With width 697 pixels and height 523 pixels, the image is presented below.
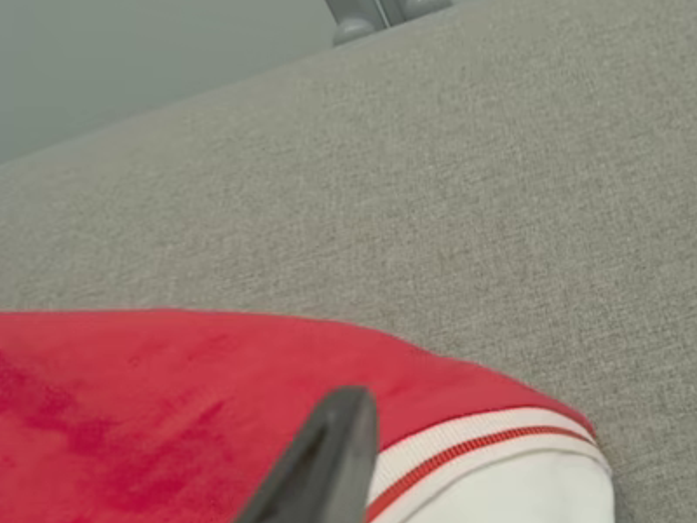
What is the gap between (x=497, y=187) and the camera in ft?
0.950

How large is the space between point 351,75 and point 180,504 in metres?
0.224

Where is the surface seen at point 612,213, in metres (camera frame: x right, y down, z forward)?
(0.082, -0.015, 0.259)

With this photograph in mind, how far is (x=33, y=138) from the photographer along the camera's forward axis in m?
0.783

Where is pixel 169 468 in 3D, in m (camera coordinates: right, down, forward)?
(-0.047, 0.056, 0.238)

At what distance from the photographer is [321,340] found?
239mm

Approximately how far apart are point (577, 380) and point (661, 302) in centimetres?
3.4

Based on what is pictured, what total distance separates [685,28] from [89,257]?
0.247 meters

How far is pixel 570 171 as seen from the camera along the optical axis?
0.924 feet

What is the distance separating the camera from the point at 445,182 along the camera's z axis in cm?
30.3

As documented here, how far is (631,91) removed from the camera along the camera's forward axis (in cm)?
30.1

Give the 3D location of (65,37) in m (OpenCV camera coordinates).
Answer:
(-0.213, -0.170, 0.726)

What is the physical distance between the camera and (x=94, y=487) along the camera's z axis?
0.811ft

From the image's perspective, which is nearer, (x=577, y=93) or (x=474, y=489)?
(x=474, y=489)

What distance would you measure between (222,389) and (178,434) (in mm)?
16

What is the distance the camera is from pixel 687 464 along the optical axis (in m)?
0.193

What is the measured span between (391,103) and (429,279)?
0.113 meters

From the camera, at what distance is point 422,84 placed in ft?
1.189

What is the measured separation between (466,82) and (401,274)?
0.108m
